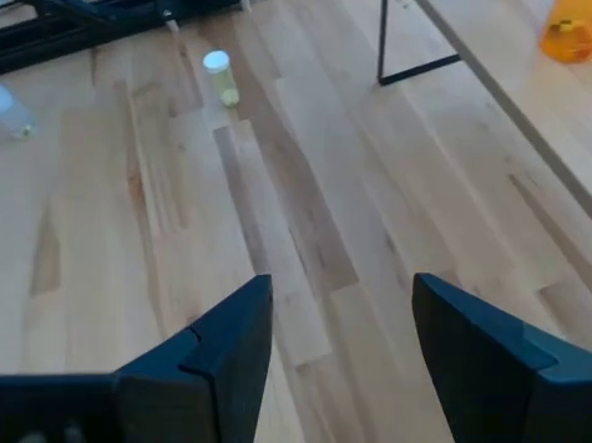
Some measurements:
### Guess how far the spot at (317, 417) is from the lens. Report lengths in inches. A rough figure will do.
Roughly 12 inches from the viewpoint.

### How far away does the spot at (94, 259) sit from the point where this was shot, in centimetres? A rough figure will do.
Roughly 40 centimetres from the viewpoint.

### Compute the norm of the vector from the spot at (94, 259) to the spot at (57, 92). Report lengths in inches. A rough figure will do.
About 10 inches, straight-line.

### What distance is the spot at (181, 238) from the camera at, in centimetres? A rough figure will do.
Maybe 40 centimetres.

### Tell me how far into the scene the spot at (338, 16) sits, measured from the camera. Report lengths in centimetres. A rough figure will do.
Close to 53 centimetres.

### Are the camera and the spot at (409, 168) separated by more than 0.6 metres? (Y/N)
N

